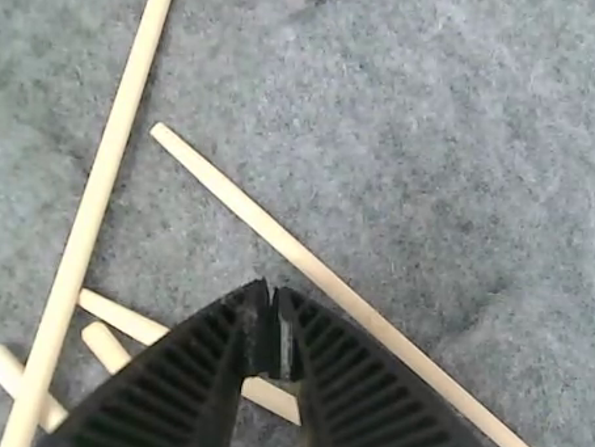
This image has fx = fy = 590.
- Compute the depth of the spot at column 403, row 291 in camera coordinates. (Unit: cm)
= 17.1
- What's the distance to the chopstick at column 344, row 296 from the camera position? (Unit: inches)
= 6.4
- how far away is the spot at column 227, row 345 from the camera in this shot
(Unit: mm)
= 109
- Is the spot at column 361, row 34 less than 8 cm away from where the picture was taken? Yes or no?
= No.
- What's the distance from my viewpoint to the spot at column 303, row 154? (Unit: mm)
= 169
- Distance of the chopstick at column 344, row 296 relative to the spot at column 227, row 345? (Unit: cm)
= 6.0
